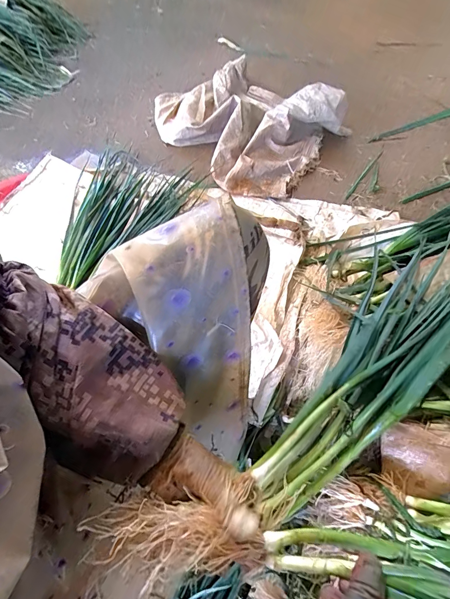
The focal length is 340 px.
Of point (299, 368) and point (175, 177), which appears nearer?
point (299, 368)

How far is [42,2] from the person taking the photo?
137.2 centimetres

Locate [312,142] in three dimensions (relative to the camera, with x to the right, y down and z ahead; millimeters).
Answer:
(250, -450, 960)

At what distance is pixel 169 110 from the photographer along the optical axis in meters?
1.116

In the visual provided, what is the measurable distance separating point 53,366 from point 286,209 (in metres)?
0.751

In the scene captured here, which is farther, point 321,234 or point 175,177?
point 175,177

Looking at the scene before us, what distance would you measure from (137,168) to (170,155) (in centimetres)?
12.0

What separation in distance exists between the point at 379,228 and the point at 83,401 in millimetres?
760

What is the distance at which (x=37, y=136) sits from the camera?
1.158 meters

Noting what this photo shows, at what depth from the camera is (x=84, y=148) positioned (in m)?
1.101

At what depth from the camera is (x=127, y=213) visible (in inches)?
37.16

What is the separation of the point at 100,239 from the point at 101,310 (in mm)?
620

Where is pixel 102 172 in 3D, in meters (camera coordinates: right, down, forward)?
(-0.366, -0.379, 0.999)

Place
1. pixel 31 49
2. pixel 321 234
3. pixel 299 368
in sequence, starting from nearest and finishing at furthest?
pixel 299 368
pixel 321 234
pixel 31 49

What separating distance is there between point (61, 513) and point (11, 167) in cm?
110.6

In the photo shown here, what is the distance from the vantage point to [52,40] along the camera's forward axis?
1377 mm

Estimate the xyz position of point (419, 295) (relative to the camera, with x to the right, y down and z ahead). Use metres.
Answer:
(0.342, -0.007, 0.589)

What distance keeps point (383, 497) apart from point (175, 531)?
26.5 centimetres

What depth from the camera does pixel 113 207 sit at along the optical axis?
95.0cm

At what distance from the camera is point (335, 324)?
0.590 m

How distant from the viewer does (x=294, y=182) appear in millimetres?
944

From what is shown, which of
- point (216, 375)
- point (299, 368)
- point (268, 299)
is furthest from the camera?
point (268, 299)

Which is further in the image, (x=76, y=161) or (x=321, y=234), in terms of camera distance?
(x=76, y=161)
